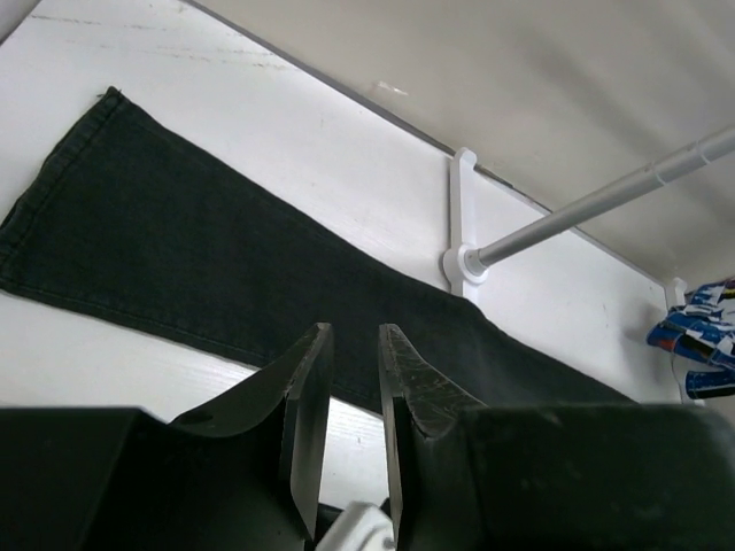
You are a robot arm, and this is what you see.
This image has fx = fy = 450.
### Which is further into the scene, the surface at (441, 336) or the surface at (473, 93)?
Farther: the surface at (473, 93)

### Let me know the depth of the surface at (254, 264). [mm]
Around 442 millimetres.

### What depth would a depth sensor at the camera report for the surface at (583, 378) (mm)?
Close to 634 millimetres.

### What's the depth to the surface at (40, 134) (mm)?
Somewhere near 385 millimetres.

